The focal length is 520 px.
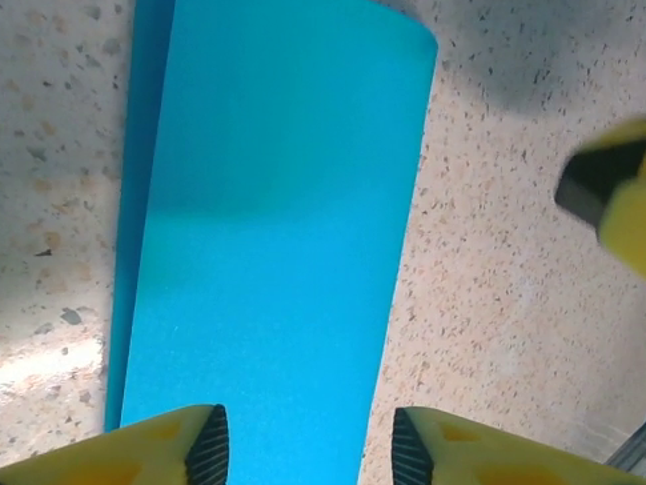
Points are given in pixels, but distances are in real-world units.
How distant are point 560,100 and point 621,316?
231 millimetres

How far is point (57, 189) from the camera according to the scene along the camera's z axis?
0.103 metres

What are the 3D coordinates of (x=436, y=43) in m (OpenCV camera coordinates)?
(0.035, -0.062, 0.161)

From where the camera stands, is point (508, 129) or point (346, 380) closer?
point (346, 380)

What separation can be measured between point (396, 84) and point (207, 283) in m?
0.080

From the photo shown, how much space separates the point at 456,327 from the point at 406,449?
0.153m

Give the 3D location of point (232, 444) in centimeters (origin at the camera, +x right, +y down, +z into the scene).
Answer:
(-2.7, 5.9, 15.1)

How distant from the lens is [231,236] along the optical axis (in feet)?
0.433

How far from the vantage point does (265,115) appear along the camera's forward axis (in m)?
0.129

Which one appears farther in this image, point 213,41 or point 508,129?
point 508,129

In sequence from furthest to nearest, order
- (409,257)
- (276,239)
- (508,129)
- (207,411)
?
(508,129)
(409,257)
(276,239)
(207,411)

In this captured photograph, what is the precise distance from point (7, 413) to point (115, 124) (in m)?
0.067

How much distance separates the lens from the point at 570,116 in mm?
245

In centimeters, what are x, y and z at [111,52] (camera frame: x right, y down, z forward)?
(-4.3, -3.8, 10.3)

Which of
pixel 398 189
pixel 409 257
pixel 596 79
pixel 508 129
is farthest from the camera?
pixel 596 79

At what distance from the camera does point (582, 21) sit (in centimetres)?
22.8

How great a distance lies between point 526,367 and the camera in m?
0.297

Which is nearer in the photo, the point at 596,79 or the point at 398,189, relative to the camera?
the point at 398,189

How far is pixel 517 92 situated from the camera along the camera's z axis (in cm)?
20.9

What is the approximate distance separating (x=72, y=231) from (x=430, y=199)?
0.408 feet

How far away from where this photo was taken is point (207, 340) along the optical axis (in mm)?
136

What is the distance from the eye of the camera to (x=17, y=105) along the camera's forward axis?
94 mm

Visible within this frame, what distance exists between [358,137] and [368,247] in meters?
0.036
